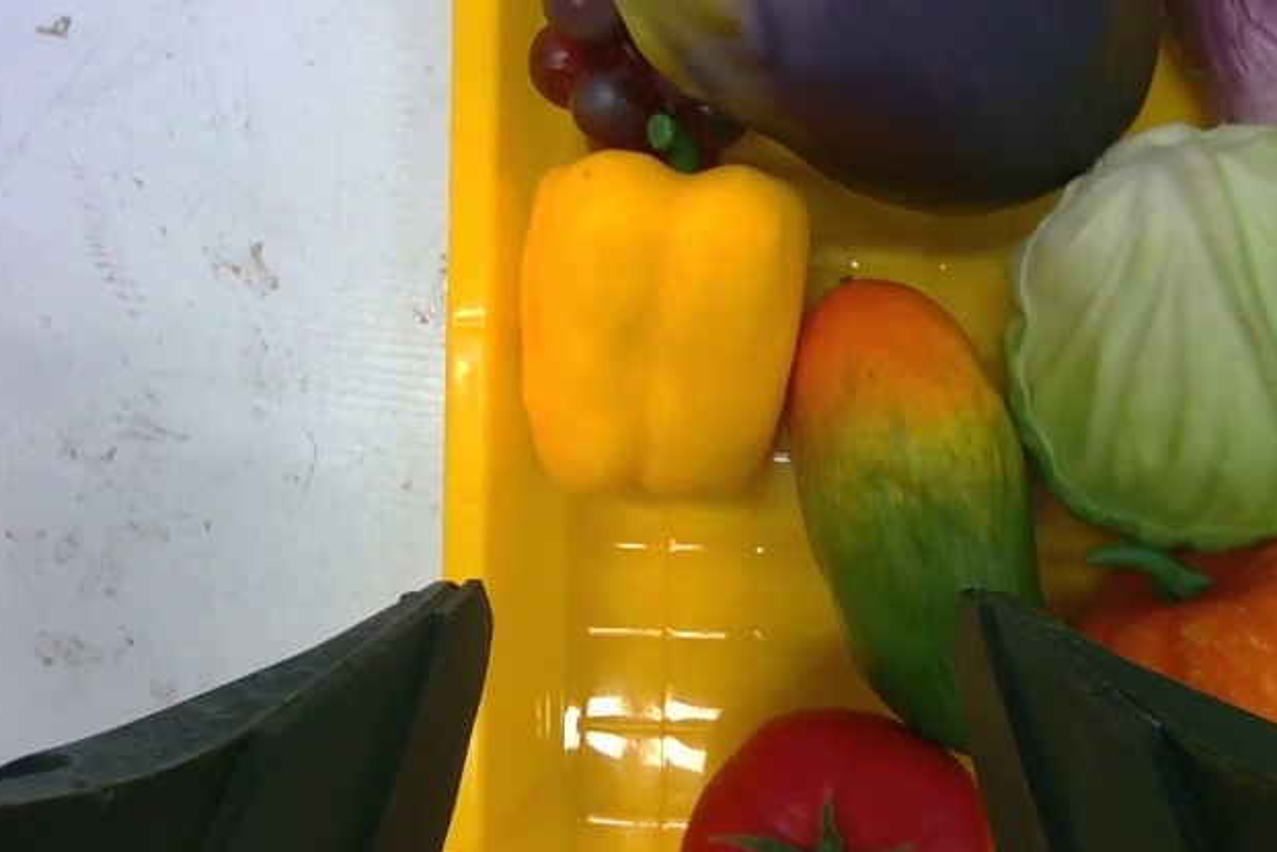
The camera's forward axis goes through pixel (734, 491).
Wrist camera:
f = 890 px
Q1. Compute the position of the yellow toy bell pepper relative to the camera in cm. Axis convention: x right, y down, z forward.
A1. (-1.5, -5.2, 19.2)

Q2. Where is the green cabbage located with respect to the camera? Answer as x, y, z in cm, with axes x right, y down, z forward.
A2. (9.9, -3.0, 17.5)

